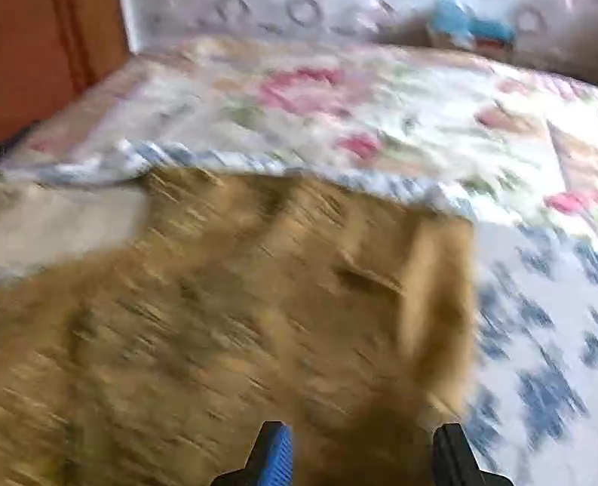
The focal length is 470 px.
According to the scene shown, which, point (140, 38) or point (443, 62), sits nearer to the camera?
point (443, 62)

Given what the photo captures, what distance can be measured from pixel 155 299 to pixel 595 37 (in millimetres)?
1964

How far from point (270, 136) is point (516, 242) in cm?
66.3

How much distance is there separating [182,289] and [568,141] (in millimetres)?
869

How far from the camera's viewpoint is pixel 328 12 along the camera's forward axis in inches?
69.65

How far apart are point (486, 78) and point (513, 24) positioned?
0.798m

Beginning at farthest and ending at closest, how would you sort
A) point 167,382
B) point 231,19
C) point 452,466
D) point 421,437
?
1. point 231,19
2. point 167,382
3. point 421,437
4. point 452,466

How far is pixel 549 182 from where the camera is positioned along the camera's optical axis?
696 millimetres

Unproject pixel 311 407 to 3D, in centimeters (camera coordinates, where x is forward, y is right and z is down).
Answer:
(15.1, 0.3, 5.4)

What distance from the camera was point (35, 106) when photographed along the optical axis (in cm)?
101.6

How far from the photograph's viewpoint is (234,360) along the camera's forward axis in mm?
167

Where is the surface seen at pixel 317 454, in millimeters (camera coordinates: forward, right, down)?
(138, 5, 66)

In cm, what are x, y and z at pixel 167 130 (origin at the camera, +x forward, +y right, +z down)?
(88.1, -25.6, -22.2)

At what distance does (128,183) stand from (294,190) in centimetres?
10.2

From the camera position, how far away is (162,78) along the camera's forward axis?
109.4 cm

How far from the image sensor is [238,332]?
0.178 metres

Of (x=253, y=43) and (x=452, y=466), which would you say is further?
(x=253, y=43)

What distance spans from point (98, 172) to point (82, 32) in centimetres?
110.2

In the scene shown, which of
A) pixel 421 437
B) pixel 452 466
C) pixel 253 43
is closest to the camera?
pixel 452 466

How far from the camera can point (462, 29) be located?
152.1 cm

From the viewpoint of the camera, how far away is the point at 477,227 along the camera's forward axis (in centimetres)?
21.8

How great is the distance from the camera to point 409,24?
172.2 cm

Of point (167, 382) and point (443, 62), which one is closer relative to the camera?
point (167, 382)
